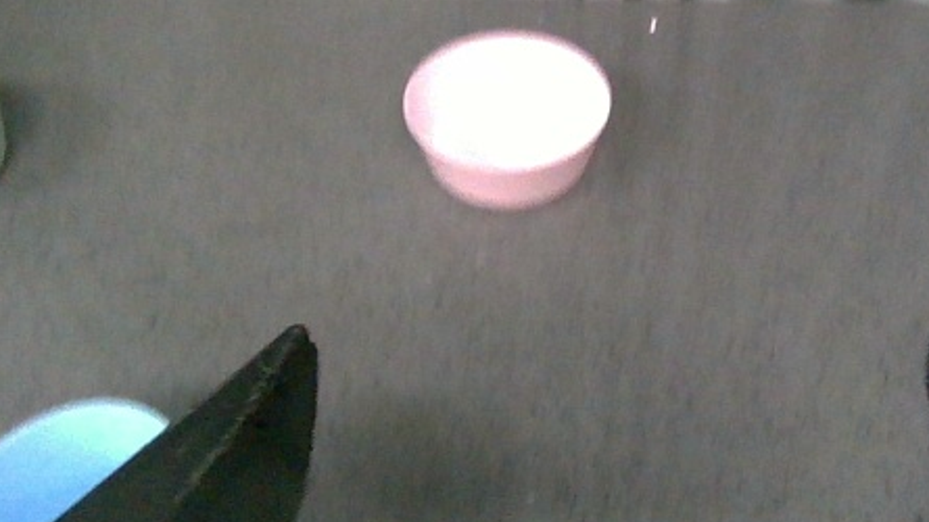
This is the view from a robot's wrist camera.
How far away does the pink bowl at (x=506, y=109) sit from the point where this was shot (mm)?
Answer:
It's roughly 529 millimetres from the lens.
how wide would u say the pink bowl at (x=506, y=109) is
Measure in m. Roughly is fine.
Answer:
It's about 0.12 metres across.
